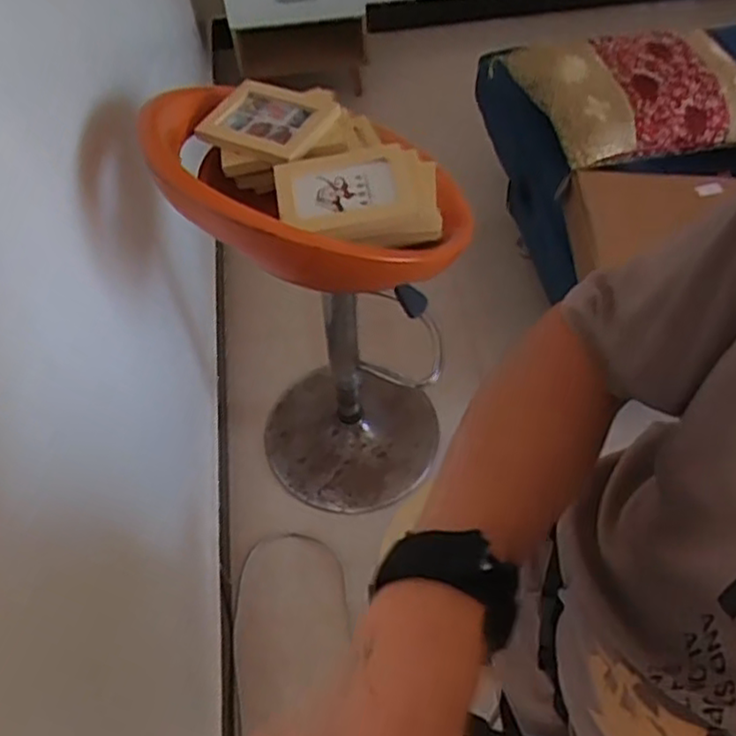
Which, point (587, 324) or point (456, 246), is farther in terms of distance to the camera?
point (456, 246)

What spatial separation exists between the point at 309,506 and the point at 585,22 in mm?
1942

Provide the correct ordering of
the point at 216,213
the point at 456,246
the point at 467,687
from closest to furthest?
the point at 467,687 → the point at 216,213 → the point at 456,246

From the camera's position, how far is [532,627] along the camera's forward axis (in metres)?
0.504

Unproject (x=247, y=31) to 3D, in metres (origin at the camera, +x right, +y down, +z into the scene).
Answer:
(-0.406, -1.135, 2.362)

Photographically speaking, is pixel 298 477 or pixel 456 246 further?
pixel 298 477

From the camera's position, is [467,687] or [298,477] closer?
[467,687]

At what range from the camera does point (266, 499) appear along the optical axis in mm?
1458

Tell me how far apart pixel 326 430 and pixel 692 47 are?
3.494ft

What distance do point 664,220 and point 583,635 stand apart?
1.124m

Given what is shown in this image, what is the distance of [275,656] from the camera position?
54.69 inches

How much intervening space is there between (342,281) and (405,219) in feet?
0.365

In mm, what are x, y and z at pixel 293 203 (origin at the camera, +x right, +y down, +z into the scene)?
(-89, -196, 834)

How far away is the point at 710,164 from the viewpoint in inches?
52.65

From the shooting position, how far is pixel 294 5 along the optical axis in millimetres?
2114

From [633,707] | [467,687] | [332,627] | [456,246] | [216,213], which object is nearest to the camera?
[467,687]

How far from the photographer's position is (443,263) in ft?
2.901

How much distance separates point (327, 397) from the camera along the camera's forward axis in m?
1.588

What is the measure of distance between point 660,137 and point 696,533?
129.3 centimetres

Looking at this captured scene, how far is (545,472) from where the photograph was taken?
1.109ft

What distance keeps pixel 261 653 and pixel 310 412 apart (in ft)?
1.686

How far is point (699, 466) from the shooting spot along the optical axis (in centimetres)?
29.8

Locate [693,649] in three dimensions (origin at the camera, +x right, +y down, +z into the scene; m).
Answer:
(0.134, 0.116, 0.289)
